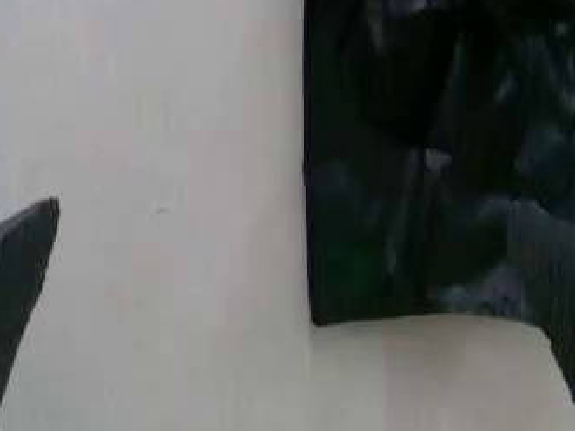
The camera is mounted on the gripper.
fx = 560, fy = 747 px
**What's the camera depth reading for point (150, 225) (cm)? No need to be exact. Leave out the unit.**
51

**Roughly how far is point (32, 188) from point (150, 225) in the actual scene (cm)? No need to be exact. Leave out the unit.**
11

**Need depth of point (32, 188) from the camera. Answer in cm. No need to be exact. Leave out the unit.**
49

**What's the camera's distance to point (47, 21) (cm)? No need to be exact. Leave out the unit.**
47

**Estimate how far point (466, 32) lies from point (47, 21) in the physical scene. Answer in cm. No need to be exact. Leave out the unit.**
35

**What distance is there between point (242, 228) and point (167, 280) (cm)? No need to be exact. Leave out the unit.**
8

**Tell me how far into the scene point (466, 32) sits, measured from the camera. Answer in cm. No need to be exact. Leave out the unit.**
48

